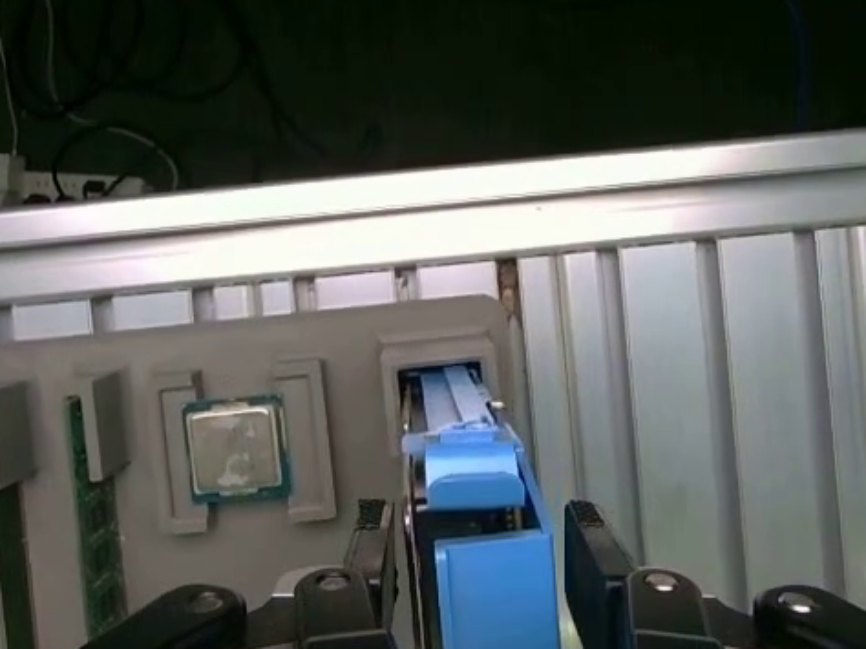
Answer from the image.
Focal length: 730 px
After rotating the photo 90 degrees clockwise, is the processor chip at (x=232, y=450) higher or lower than the disk?
higher
Would the camera flash's light be weaker by the time it reached the disk than at the processor chip at (x=232, y=450)?
no
Compared with the grey holder block at (x=128, y=353), does the disk have more room between it and the photo's top edge?
yes
After mirroring the image horizontally, which of the two has the smaller x coordinate, the grey holder block at (x=128, y=353) or the disk?
the disk
If you convert top-origin pixel y to y-up coordinates using y' = height - y, which has the smaller y', the grey holder block at (x=128, y=353) or the disk?
the disk
